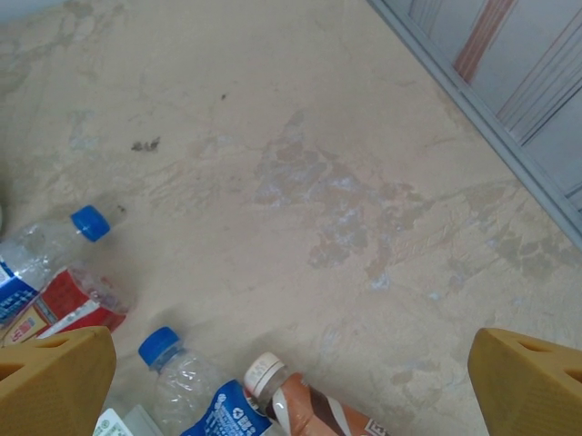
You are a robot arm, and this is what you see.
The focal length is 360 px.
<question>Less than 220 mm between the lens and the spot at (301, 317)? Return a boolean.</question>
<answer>false</answer>
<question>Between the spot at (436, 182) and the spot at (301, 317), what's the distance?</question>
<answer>Roughly 18.5 cm.</answer>
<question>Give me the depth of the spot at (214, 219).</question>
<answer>The spot at (214, 219) sits about 34.7 cm away.</answer>
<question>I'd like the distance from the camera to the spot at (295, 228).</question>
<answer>Somewhere near 34.0 cm.</answer>
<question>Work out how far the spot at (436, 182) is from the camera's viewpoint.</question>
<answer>Roughly 35.1 cm from the viewpoint.</answer>
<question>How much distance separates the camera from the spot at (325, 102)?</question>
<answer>Its depth is about 39.1 cm.</answer>
